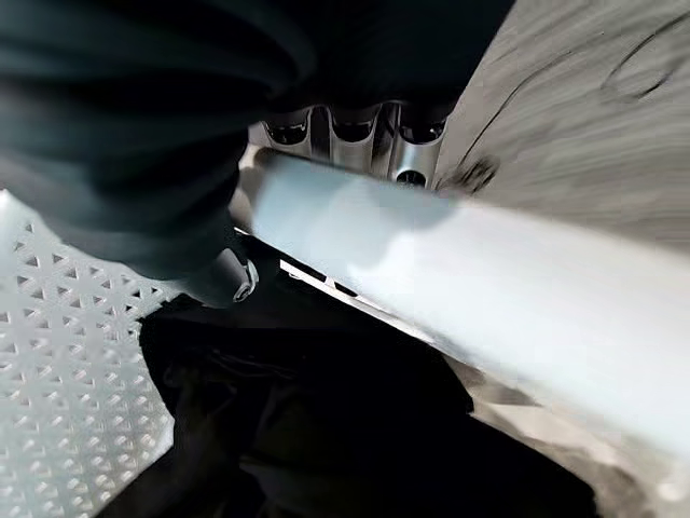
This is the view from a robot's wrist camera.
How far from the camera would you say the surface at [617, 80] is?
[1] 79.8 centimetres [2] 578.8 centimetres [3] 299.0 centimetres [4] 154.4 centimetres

1

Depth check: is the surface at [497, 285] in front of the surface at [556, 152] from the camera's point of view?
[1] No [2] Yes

2

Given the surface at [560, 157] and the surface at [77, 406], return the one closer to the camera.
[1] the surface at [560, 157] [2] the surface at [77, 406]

2

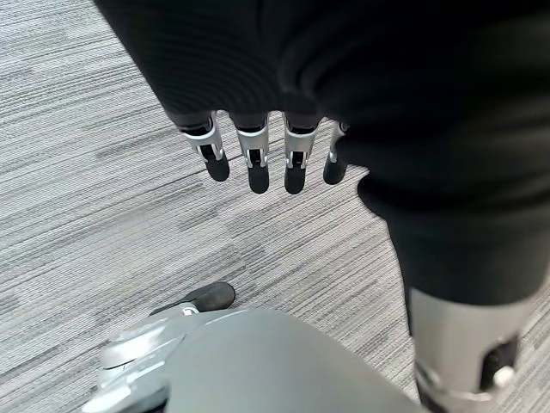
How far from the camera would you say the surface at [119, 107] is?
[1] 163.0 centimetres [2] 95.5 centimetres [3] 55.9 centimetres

3

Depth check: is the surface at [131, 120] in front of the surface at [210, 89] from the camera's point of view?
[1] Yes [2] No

2

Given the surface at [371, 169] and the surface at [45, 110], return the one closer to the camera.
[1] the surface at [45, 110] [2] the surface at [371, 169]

2

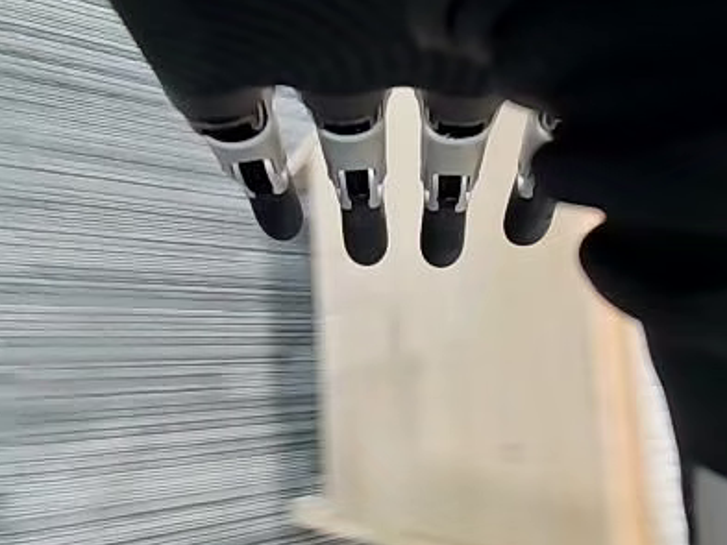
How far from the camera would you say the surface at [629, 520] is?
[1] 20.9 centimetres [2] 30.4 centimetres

2

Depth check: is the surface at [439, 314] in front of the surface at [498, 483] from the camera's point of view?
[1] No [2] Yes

1

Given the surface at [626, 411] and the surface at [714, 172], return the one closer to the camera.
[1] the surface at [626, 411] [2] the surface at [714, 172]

2

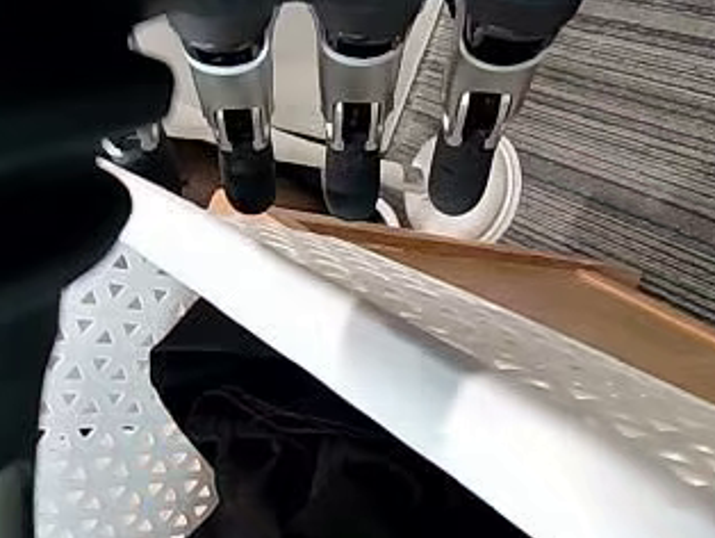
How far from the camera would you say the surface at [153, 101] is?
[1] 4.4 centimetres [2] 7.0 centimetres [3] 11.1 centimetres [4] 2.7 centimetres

2

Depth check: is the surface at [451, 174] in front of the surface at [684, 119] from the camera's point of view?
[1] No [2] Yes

2

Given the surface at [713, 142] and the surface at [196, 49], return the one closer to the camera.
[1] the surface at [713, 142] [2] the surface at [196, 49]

2

